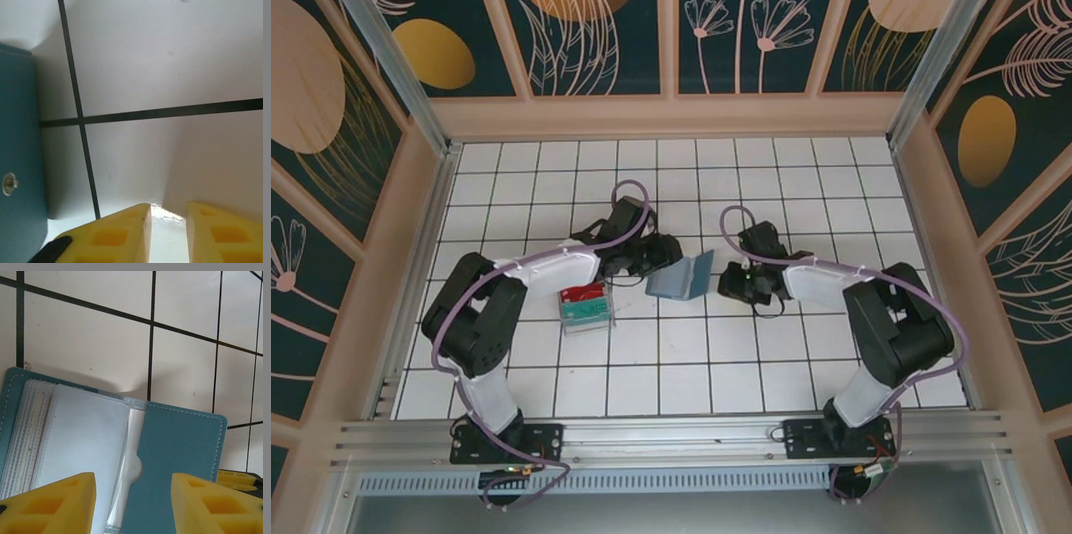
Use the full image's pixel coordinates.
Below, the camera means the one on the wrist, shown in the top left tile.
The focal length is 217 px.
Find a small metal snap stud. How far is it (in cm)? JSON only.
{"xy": [10, 183], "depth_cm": 10.2}
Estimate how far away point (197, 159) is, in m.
0.088
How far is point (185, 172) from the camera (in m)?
0.091
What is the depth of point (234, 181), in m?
0.083
